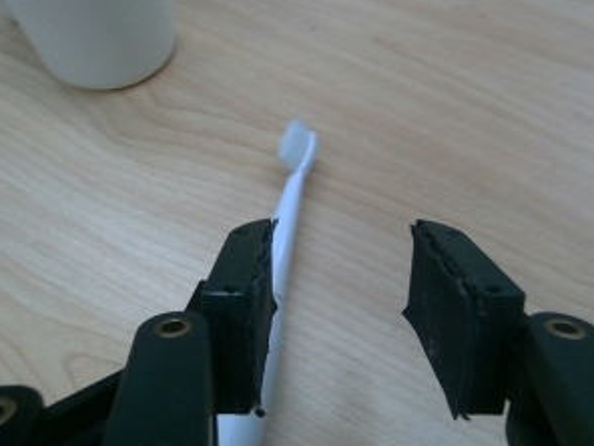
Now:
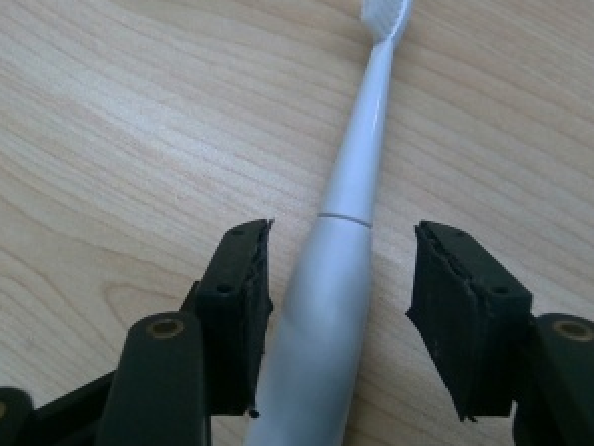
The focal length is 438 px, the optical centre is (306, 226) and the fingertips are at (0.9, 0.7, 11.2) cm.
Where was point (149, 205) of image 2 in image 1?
[113, 292]
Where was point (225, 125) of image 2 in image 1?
[180, 233]
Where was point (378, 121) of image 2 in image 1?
[291, 225]
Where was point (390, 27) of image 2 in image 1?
[299, 162]
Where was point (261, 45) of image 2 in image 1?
[212, 177]
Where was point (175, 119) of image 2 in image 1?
[142, 228]
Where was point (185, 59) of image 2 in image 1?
[154, 187]
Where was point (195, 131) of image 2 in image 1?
[156, 237]
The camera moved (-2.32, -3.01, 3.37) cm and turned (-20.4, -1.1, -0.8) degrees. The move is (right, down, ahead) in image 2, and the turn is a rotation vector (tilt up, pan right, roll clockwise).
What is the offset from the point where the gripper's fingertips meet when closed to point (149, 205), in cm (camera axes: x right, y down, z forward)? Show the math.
Same point in image 1: (113, 292)
Lens distortion: small
Corrected for the turn = (113, 292) rotated by (20.4, 1.1, 0.8) degrees = (121, 132)
Parallax in y = 132 − 205 = -73 px
Pixels from centre = 132 − 226 = -94 px
Depth = (focal length × move down − pixels from centre × move ahead) / parallax = (438 × (-3.01) − (-94) × 3.37) / (-73) = (-1318.38 − (-316.78)) / (-73) = -1001.6 / (-73) = 13.7 cm
Right of the camera = (x − centre x) × depth / focal length = (149 − 306) × 13.7 / 438 = -4.9 cm
Down from the camera = (y − centre y) × depth / focal length = (205 − 226) × 13.7 / 438 = -0.7 cm
From the fingertips = (right, down, depth) − fingertips = (-4.9, -0.7, 13.7) − (0.9, 0.7, 11.2) = (-5.8, -1.4, 2.5) cm
If I closed now, would that point be between the fingertips? no
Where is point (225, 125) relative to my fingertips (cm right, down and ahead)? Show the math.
Same point in image 1: (180, 233)
Lens distortion: small
Corrected for the turn = (180, 233) rotated by (20.4, 1.1, 0.8) degrees = (183, 70)
Parallax in y = 70 − 125 = -55 px
Pixels from centre = 70 − 226 = -156 px
Depth = (focal length × move down − pixels from centre × move ahead) / parallax = (438 × (-3.01) − (-156) × 3.37) / (-55) = (-1318.38 − (-525.72)) / (-55) = -792.66 / (-55) = 14.4 cm
Right of the camera = (x − centre x) × depth / focal length = (225 − 306) × 14.4 / 438 = -2.7 cm
Down from the camera = (y − centre y) × depth / focal length = (125 − 226) × 14.4 / 438 = -3.3 cm
From the fingertips = (right, down, depth) − fingertips = (-2.7, -3.3, 14.4) − (0.9, 0.7, 11.2) = (-3.6, -4.0, 3.2) cm
If I closed now, would that point be between the fingertips? no
